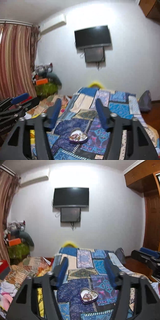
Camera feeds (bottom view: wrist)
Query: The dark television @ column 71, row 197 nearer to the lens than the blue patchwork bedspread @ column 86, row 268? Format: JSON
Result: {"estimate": false}
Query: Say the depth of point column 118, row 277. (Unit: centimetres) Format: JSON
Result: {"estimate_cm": 6.7}
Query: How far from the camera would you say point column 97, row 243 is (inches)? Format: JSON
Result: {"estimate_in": 65.5}
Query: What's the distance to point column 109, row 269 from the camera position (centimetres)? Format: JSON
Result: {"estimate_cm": 8.5}
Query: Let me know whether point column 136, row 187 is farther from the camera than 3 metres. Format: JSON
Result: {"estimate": false}
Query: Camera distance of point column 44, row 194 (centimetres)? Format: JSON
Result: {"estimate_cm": 133.7}
